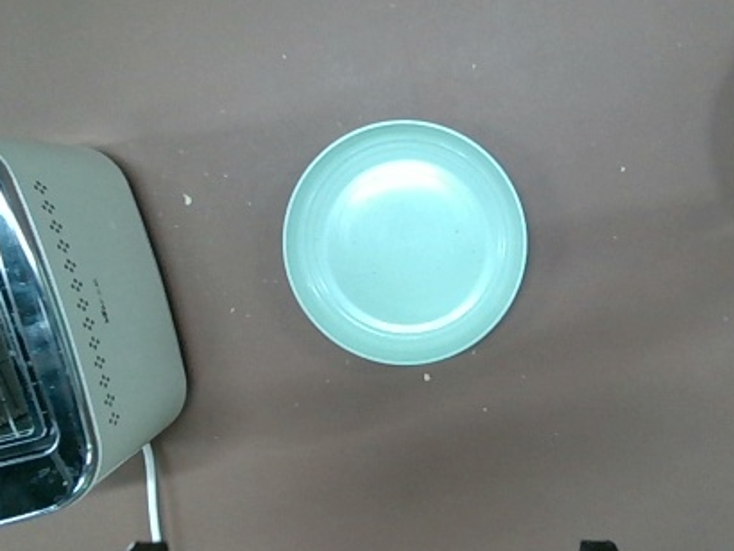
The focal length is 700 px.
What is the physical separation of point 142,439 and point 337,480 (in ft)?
0.587

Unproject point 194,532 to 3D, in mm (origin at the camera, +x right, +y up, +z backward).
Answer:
(-157, -235, -640)

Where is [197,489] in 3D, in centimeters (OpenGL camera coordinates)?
(-15.2, -19.4, -63.4)

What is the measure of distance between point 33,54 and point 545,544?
0.611 meters

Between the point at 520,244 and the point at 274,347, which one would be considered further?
the point at 274,347

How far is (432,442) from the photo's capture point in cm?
60.5

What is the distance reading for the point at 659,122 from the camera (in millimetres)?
552

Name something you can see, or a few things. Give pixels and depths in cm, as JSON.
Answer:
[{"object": "pale green plate", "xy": [405, 242], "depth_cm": 58.2}, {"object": "toaster", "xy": [104, 303], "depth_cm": 49.5}]

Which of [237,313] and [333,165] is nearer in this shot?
[333,165]

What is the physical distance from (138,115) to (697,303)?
1.629 ft

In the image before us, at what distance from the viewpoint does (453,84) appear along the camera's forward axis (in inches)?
22.33

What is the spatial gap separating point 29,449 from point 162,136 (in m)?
0.276

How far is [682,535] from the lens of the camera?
58.8 cm

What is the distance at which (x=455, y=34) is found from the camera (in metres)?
0.562

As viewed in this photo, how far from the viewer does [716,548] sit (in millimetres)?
586

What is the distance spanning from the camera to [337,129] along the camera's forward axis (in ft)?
1.913

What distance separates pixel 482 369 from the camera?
592mm
